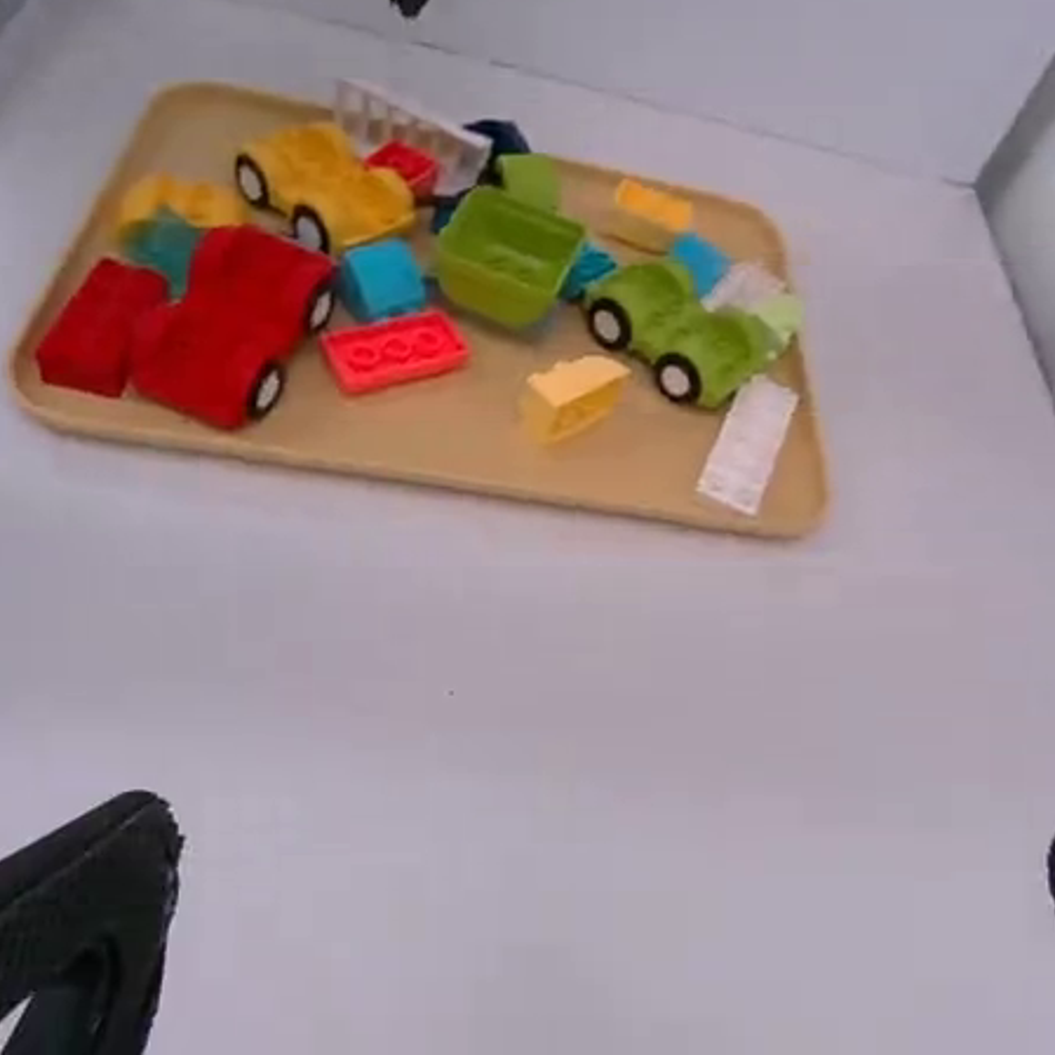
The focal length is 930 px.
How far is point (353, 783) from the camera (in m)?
0.332
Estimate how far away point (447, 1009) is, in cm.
29.7
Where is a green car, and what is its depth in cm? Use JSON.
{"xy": [647, 313], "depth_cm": 49.2}
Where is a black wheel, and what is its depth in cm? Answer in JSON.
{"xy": [677, 379], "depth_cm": 48.0}
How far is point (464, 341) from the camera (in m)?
0.457
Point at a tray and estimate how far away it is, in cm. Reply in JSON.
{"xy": [449, 431], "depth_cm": 43.8}
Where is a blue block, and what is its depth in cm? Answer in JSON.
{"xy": [381, 278], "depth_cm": 45.0}
